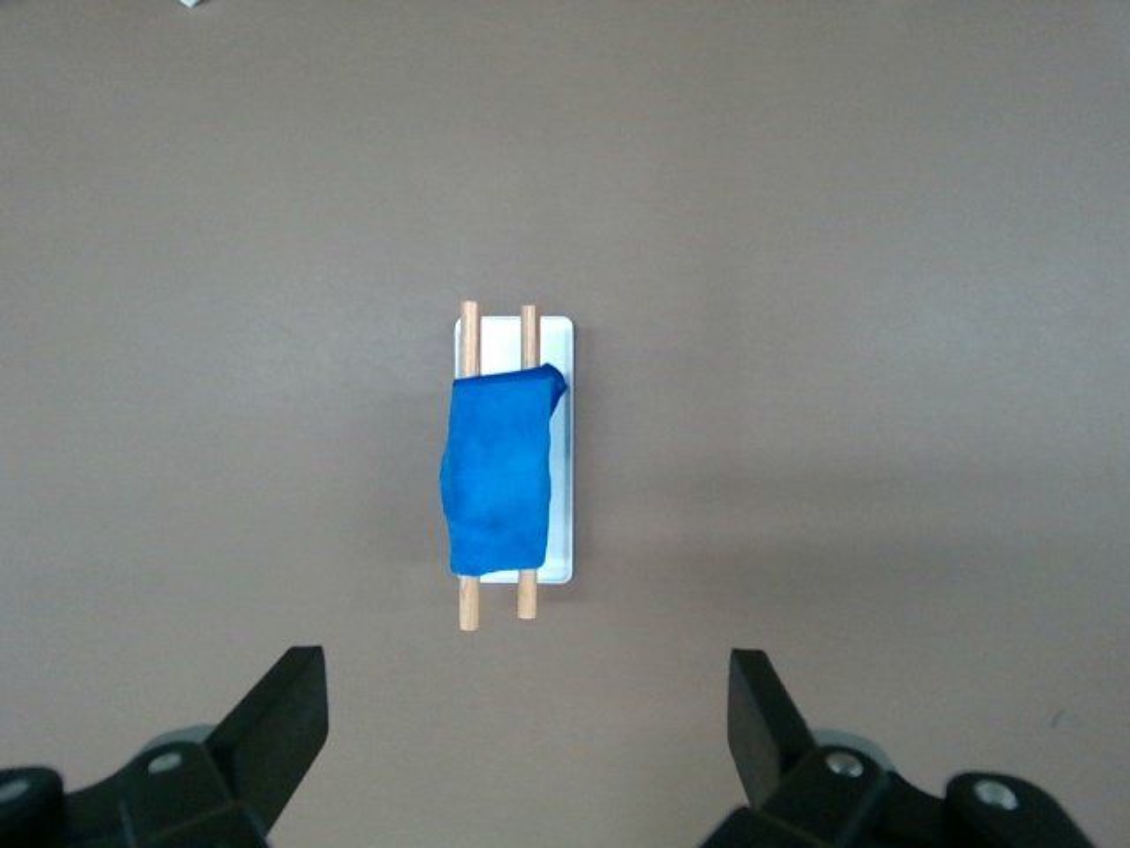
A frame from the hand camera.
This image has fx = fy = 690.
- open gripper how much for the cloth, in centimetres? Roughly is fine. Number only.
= 8
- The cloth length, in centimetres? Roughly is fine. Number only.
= 14
